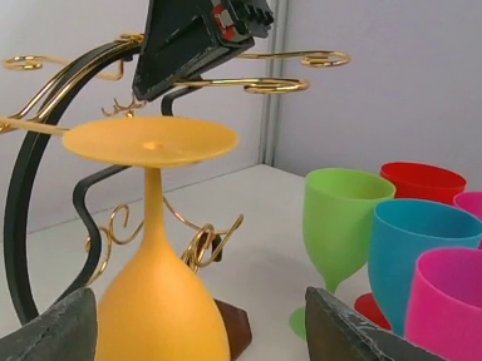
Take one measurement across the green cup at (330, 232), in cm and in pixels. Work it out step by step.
True size ≈ 10.8 cm
Edge pixels: (316, 267), (357, 170)
Size in the image = √((357 - 316)² + (267 - 170)²) = 105 px
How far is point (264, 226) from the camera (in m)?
0.76
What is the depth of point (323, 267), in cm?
48.3
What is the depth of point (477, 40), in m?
0.73
